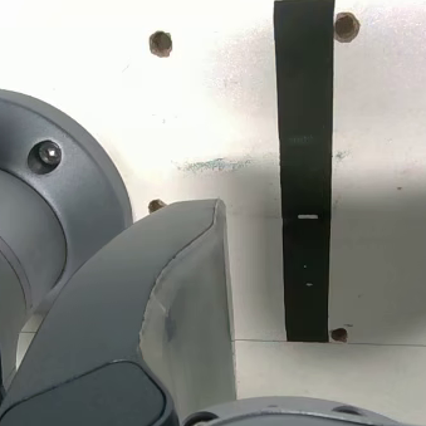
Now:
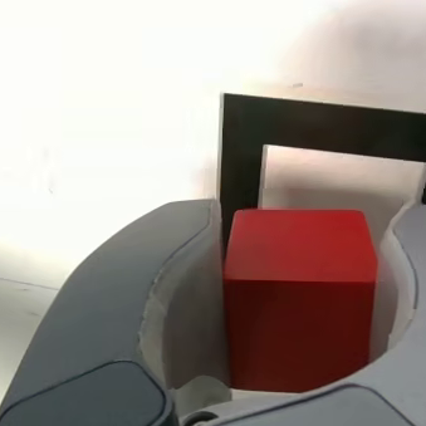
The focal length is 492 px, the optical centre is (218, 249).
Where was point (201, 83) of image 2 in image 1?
out of view
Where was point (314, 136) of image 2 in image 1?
out of view
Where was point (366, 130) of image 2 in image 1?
out of view
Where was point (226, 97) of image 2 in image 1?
out of view
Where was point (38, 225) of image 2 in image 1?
out of view
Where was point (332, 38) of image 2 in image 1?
out of view
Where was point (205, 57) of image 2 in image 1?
out of view
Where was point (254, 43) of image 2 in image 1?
out of view
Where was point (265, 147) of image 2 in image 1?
out of view
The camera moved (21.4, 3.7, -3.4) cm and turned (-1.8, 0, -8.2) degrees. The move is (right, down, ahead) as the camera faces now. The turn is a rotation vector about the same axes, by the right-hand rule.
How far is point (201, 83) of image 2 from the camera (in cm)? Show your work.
In image 1: out of view, so can't triangulate
Estimated depth ≈ 18.5 cm
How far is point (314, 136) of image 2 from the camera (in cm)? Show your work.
In image 1: out of view, so can't triangulate
Estimated depth ≈ 18.6 cm
